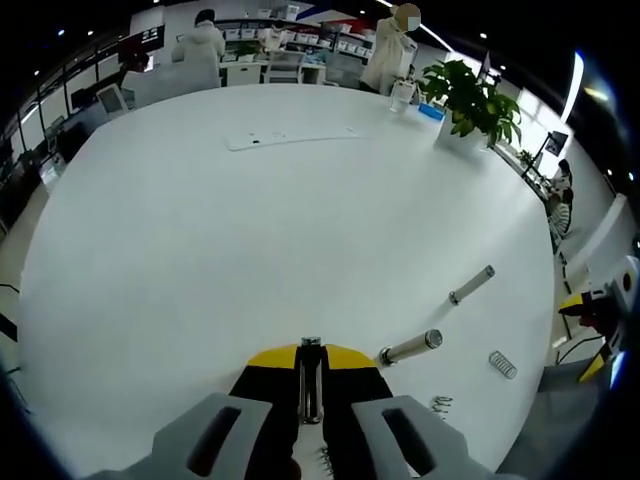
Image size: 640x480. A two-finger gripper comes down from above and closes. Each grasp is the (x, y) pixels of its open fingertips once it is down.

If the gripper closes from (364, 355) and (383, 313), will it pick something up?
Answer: No

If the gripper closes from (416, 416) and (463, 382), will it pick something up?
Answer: No

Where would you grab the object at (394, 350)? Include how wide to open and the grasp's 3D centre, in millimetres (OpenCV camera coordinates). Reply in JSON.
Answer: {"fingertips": [[399, 371], [413, 328]], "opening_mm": 34, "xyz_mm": [64, 69, 124]}

